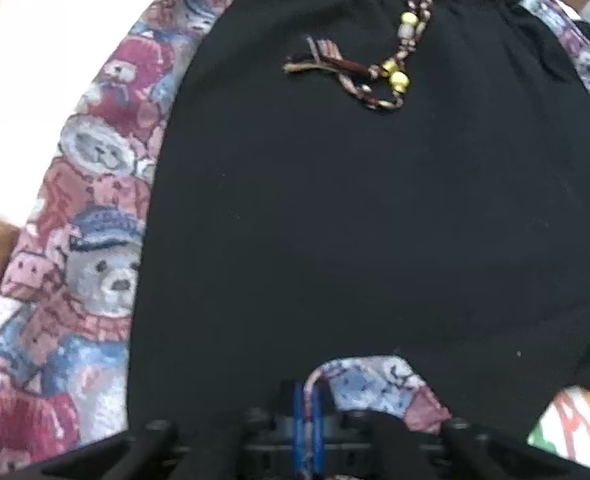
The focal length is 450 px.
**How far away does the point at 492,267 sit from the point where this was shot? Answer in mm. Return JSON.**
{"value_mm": 217}

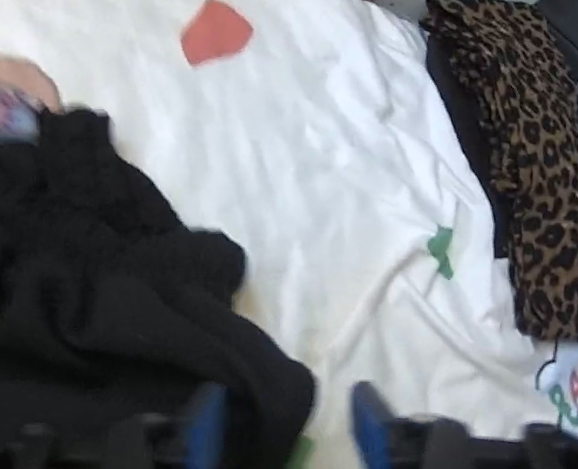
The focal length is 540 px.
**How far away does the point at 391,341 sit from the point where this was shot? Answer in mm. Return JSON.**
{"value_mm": 328}

